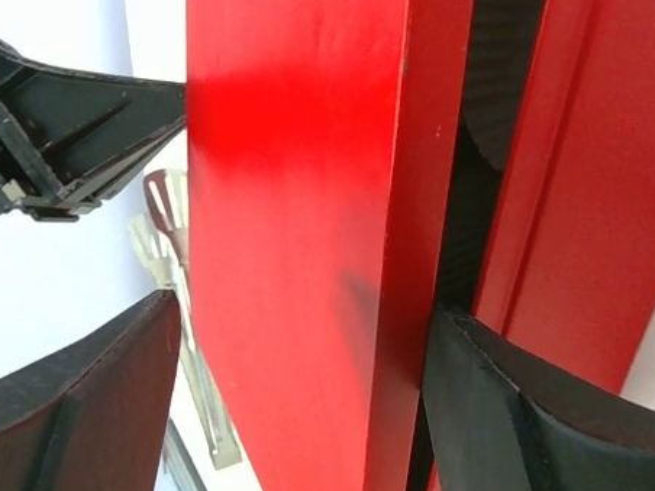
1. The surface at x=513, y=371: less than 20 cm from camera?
yes
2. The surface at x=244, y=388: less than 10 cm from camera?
no
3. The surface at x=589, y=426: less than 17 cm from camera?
yes
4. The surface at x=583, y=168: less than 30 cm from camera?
yes
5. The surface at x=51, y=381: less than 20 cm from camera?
yes
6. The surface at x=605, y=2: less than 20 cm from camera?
yes
